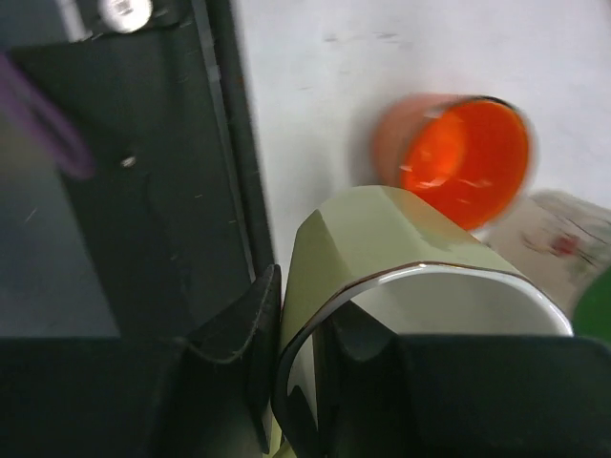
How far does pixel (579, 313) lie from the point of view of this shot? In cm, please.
25.4 centimeters.
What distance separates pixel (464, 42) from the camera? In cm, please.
28.6 centimeters.
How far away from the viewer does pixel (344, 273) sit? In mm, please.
112 millimeters.
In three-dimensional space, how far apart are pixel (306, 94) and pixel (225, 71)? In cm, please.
6.3 centimeters.
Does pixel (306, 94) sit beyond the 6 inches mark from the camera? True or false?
True.
